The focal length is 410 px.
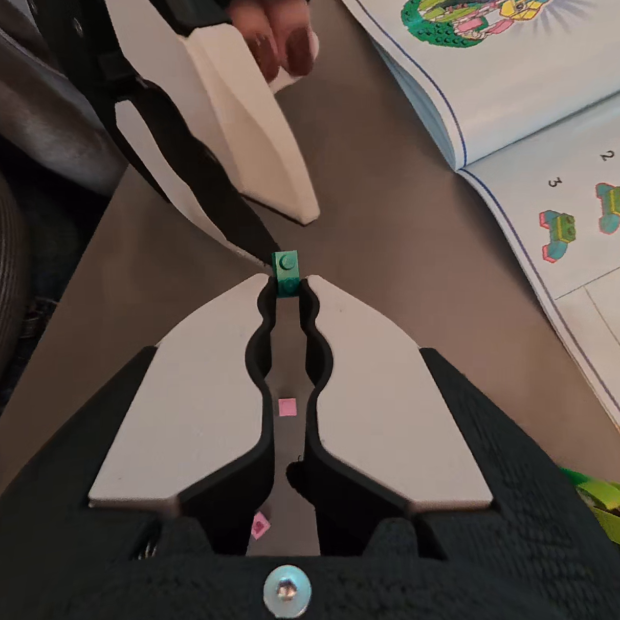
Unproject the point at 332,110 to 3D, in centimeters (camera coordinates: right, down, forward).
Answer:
(1.1, -11.0, 22.5)

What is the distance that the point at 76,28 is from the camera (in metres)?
0.14

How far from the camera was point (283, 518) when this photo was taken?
19.0 cm

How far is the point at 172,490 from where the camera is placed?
0.06m

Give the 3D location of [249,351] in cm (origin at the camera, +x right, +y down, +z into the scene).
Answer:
(-1.4, 0.9, 9.4)

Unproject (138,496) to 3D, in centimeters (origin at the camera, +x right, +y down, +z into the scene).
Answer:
(-2.7, 2.9, 6.3)

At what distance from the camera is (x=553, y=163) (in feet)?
0.64

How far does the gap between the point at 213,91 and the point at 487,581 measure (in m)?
0.11

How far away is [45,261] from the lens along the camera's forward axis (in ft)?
0.96

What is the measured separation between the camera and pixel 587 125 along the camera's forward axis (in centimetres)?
20.2

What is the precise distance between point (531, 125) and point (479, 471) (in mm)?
198

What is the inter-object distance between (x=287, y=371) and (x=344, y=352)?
0.11 m

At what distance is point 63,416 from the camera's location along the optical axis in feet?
0.68

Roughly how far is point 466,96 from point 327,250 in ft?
0.33

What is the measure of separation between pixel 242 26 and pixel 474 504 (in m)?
0.13

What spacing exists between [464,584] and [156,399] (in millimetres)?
59

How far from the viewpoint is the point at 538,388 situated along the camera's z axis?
19.2 centimetres

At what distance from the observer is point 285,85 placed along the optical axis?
0.21 m
